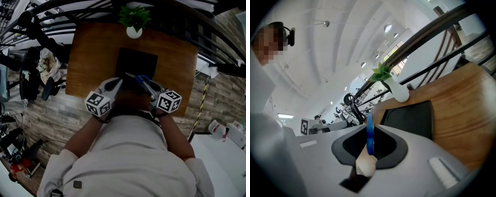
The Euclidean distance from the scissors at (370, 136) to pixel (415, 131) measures 17 centimetres.
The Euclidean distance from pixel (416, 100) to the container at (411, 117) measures 17 centimetres.
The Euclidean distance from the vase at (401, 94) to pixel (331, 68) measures 464 centimetres.
